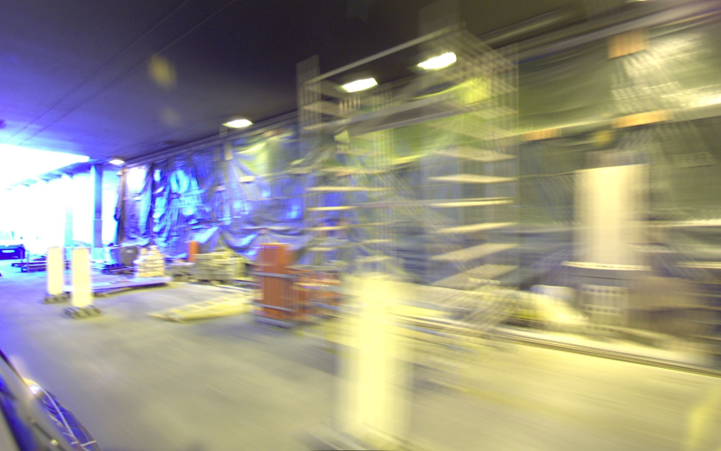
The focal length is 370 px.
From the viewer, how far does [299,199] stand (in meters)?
9.68

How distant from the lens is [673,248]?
4.89m

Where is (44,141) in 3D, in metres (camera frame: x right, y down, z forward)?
(-10.24, -2.66, 12.34)

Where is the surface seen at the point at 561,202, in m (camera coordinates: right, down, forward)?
(3.24, -0.33, 5.88)

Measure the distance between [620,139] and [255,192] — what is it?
8601 mm

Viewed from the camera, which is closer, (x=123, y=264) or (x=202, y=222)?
(x=202, y=222)

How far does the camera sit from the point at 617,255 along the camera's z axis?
17.1 ft

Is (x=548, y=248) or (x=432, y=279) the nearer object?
(x=548, y=248)

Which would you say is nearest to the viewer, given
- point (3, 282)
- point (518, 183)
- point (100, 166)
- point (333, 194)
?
point (518, 183)

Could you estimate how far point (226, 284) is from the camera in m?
10.0

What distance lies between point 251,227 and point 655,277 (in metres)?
9.17

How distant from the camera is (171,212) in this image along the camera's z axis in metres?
13.8

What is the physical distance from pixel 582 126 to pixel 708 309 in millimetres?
2815

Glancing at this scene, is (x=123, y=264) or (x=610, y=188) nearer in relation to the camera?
(x=610, y=188)

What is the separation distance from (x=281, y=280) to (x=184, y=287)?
9.06ft

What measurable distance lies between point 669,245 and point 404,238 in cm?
416

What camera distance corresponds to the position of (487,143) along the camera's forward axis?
6569 mm

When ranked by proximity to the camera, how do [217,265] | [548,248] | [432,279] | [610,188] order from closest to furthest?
1. [610,188]
2. [548,248]
3. [432,279]
4. [217,265]

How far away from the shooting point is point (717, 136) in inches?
187

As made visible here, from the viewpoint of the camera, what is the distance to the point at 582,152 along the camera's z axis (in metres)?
5.68

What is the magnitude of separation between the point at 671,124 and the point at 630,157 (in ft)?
1.91

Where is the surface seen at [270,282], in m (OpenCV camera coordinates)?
(-2.11, 1.40, 9.34)

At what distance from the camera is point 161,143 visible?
42.6 feet
